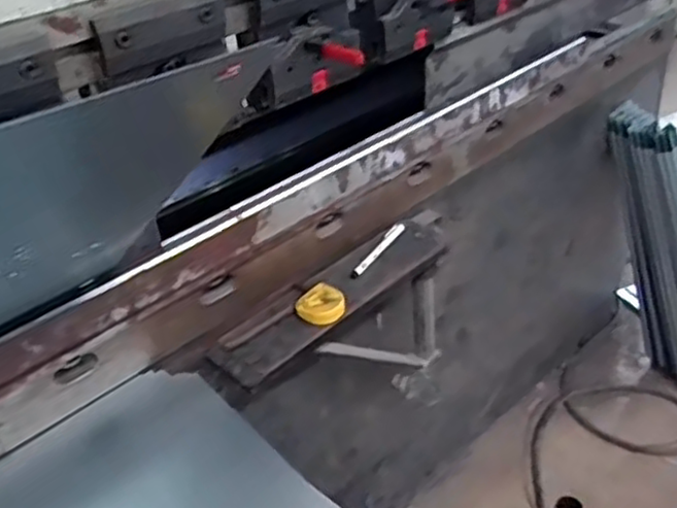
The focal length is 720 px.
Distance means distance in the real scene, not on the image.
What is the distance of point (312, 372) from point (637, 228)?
3.302 feet

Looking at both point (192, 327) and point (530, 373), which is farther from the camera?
point (530, 373)

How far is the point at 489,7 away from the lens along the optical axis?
46.85 inches

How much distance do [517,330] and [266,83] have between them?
40.60 inches

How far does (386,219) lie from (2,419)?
62.9 cm

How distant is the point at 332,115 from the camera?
1.21 meters

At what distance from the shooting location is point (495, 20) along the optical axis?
122.7 centimetres

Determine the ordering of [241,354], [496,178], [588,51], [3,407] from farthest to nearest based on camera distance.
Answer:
[588,51], [496,178], [241,354], [3,407]

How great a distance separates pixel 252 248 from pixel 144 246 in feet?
0.48

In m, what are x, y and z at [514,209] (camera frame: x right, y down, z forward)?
(0.350, -0.088, 1.436)

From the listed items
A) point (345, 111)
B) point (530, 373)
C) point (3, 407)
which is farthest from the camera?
point (530, 373)

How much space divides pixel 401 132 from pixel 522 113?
403 mm

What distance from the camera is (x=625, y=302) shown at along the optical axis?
2186 mm

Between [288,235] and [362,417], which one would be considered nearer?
[288,235]

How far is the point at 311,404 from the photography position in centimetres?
120.1

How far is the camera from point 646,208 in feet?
5.65

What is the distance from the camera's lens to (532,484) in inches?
62.56

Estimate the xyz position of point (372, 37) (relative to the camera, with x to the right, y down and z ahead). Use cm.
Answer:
(4.8, -30.6, 102.0)

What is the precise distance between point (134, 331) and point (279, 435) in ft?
1.26

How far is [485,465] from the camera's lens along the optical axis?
1.55 meters

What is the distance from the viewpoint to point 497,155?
1314 millimetres

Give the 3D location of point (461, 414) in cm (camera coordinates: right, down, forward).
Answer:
(26.0, 34.1, 154.1)
